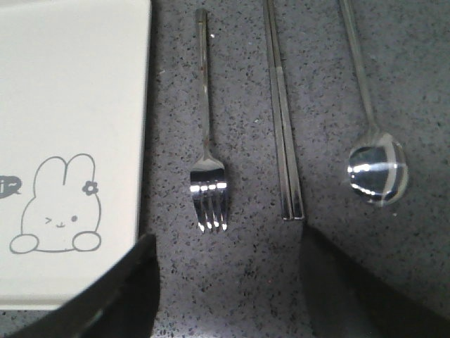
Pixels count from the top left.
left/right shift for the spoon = right by 10 cm
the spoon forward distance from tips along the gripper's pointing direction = 11 cm
